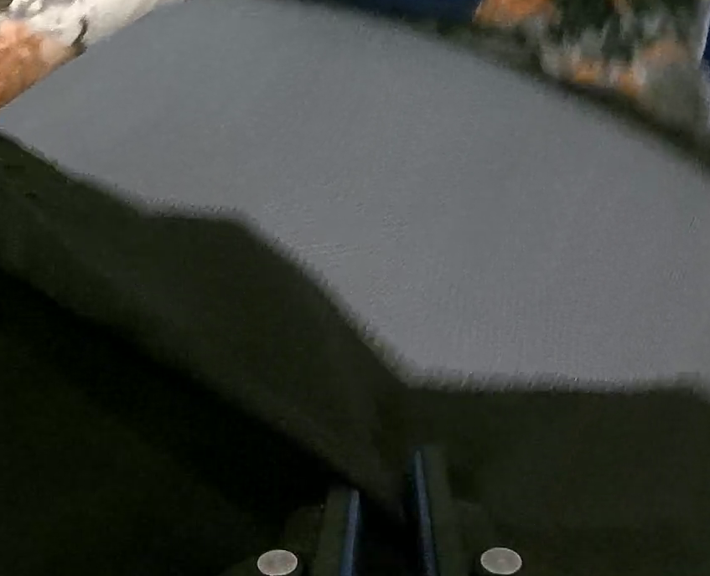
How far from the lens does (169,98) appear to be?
17.13 inches

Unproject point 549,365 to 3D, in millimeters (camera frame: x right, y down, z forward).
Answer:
(102, 40, 257)

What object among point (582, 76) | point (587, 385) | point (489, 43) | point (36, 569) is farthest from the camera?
point (489, 43)

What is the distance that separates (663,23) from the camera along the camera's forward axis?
0.319m

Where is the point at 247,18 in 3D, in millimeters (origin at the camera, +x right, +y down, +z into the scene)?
(-126, -311, 528)

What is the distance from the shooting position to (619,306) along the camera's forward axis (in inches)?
10.87

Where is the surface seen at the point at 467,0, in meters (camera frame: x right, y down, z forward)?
(0.097, -0.265, 0.413)

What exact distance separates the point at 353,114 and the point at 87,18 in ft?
1.345

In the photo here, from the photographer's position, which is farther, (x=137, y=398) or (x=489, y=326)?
(x=489, y=326)

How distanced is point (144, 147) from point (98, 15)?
11.99 inches

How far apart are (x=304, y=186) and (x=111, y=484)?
23.9 cm

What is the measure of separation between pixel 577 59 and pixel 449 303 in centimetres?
26.5

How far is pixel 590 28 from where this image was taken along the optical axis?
0.360 meters

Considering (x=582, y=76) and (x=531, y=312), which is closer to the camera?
(x=531, y=312)

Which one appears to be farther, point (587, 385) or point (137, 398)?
point (587, 385)

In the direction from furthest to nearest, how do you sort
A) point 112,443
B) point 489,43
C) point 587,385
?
point 489,43, point 587,385, point 112,443

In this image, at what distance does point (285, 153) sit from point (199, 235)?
0.182 m

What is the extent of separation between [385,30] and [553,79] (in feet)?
0.587

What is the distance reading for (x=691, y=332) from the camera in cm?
26.2

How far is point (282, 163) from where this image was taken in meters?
0.361

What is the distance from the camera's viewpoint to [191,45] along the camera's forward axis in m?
0.498

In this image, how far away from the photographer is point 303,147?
0.370 metres

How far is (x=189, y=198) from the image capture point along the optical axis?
1.147 feet
